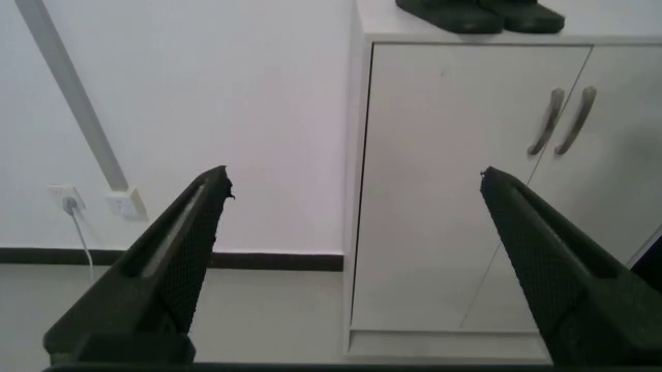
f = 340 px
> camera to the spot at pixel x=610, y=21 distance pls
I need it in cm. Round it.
Roughly 34 cm.
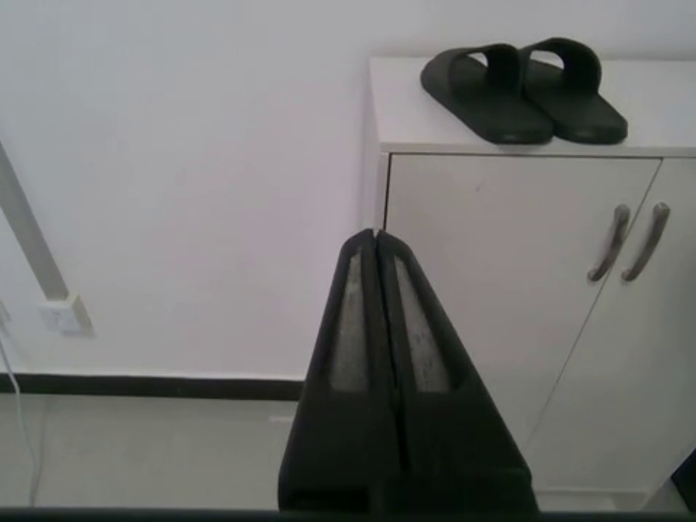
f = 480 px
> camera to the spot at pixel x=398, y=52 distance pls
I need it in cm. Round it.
Roughly 57 cm.
